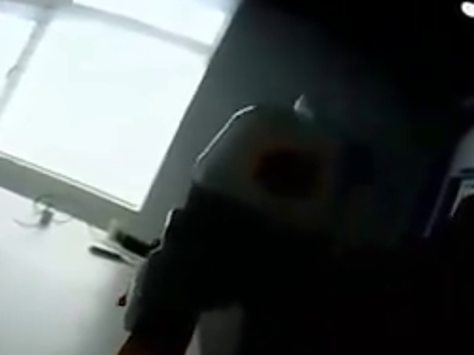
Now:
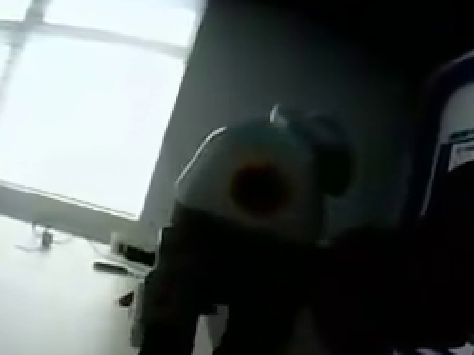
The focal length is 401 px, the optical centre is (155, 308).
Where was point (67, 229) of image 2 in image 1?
[67, 210]
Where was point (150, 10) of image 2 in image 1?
[180, 5]
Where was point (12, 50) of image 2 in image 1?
[37, 25]
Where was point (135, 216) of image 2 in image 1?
[136, 206]
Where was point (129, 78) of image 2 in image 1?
[150, 69]
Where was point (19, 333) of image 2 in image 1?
[9, 303]
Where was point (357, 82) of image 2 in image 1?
[376, 104]
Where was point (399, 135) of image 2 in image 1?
[410, 162]
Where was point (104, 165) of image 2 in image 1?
[113, 151]
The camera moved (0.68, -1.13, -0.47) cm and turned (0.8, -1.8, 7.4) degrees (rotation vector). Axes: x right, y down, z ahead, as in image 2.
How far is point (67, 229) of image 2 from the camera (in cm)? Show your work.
Same point in image 1: (67, 210)
Lens distortion: small
Without the rotation = (67, 210) rotated by (-0.8, 1.8, -7.4) degrees = (69, 228)
Disparity in x = 69 − 67 = 2 px, too small to triangulate
Depth by eye ≈ 239.1 cm
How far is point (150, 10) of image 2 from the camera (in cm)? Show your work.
Same point in image 1: (180, 5)
Lens distortion: too large to triangulate
Depth by eye ≈ 204.9 cm
